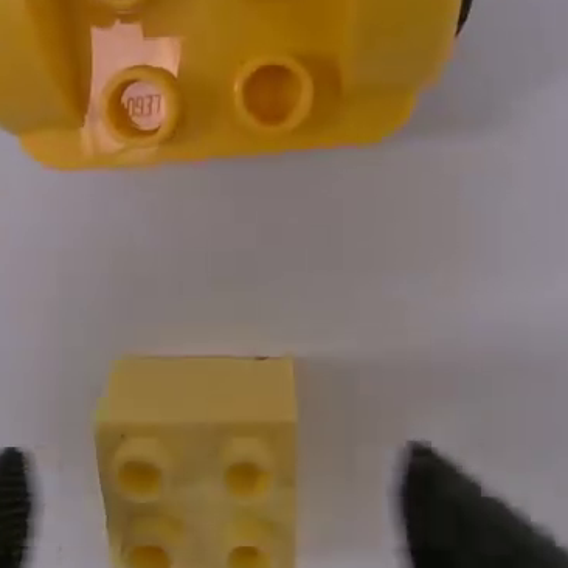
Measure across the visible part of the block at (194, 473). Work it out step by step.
Real size ≈ 2.9 cm
Edge pixels: (97, 473), (294, 475)
Size in the image = √((294 − 97)² + (475 − 473)²) = 197 px
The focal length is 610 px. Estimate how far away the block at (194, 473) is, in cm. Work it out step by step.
Distance = focal length × real size / size in the image = 610 × 2.9 / 197 = 9.0 cm
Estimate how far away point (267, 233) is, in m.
0.099
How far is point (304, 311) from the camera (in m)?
0.104
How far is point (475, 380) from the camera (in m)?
0.106
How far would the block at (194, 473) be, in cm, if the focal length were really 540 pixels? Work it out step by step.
Distance = focal length × real size / size in the image = 540 × 2.9 / 197 = 7.9 cm
